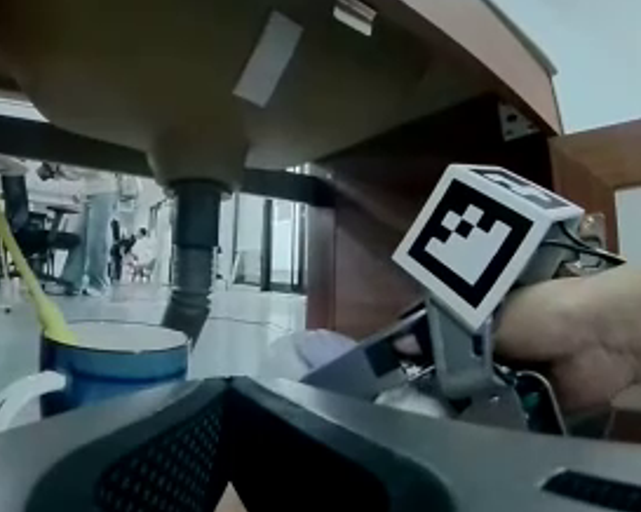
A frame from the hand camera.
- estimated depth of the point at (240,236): 5.21 meters
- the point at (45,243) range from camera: 1.95 meters
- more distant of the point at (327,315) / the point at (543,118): the point at (327,315)
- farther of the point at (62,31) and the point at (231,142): the point at (231,142)
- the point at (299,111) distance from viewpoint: 0.25 meters
